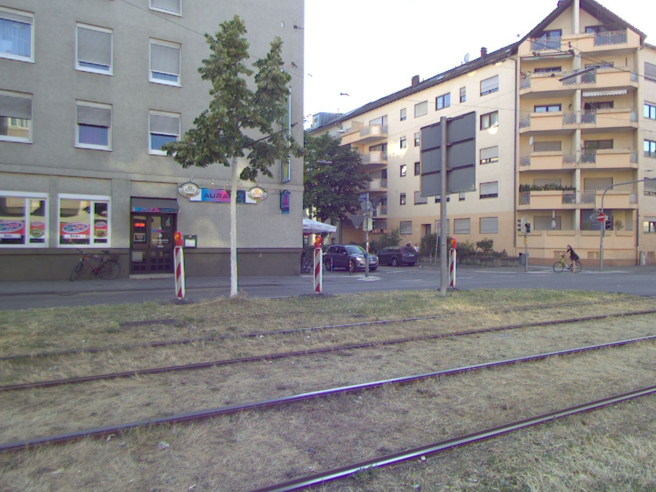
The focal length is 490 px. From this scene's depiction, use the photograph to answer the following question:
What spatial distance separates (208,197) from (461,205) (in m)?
27.5

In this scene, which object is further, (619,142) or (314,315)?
(619,142)

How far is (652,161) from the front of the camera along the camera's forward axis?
36416 mm

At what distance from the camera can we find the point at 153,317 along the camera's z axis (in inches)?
327

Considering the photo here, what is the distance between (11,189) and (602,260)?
34.8m

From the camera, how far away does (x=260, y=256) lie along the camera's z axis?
70.8ft

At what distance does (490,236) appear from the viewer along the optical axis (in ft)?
129

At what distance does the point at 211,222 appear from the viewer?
20359mm

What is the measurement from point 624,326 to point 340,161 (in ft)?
135

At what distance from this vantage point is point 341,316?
28.7 feet

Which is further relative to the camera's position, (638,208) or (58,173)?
(638,208)

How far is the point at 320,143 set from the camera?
4884 cm

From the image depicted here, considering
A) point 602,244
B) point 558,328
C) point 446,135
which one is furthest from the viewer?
point 602,244

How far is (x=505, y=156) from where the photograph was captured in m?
37.9

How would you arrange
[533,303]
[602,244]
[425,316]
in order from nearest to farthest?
[425,316] → [533,303] → [602,244]

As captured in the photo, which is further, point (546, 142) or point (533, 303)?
point (546, 142)

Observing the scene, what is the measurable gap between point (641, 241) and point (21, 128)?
39053mm

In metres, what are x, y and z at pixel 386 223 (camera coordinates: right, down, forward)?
(6.23, -2.28, 51.63)

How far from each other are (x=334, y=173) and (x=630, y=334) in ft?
133

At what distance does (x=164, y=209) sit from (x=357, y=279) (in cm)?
808

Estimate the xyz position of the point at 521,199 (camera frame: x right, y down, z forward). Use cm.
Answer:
(1437, -336, 3589)

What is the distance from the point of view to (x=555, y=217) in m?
36.9

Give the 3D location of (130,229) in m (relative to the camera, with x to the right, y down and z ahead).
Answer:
(-9.03, -0.75, 22.75)
